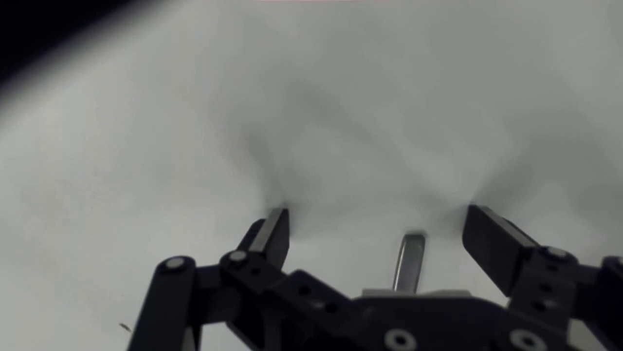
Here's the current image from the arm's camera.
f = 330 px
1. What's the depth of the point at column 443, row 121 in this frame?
5.3 inches
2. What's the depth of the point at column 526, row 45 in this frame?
4.9 inches
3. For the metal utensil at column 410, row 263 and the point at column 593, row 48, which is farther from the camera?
The metal utensil at column 410, row 263
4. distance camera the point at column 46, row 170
5.4 inches
